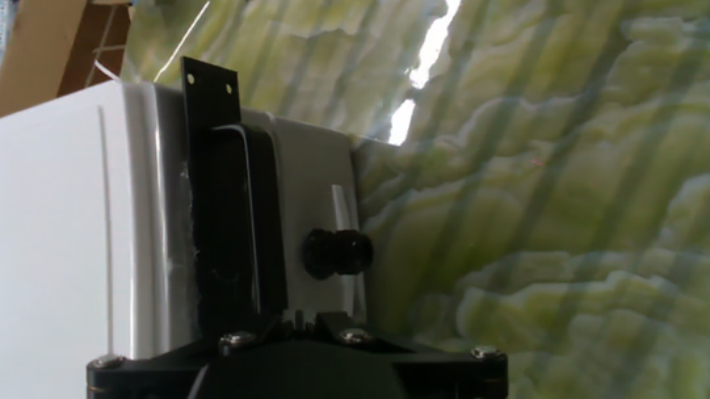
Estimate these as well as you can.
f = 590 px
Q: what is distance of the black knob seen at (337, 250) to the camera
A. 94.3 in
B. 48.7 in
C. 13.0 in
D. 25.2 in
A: C
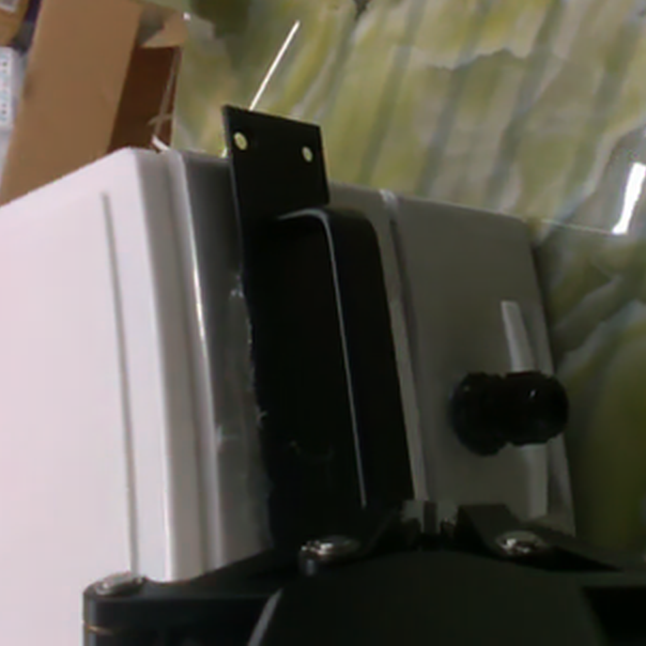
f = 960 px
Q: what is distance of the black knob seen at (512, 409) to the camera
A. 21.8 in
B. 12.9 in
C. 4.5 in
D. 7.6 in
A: B
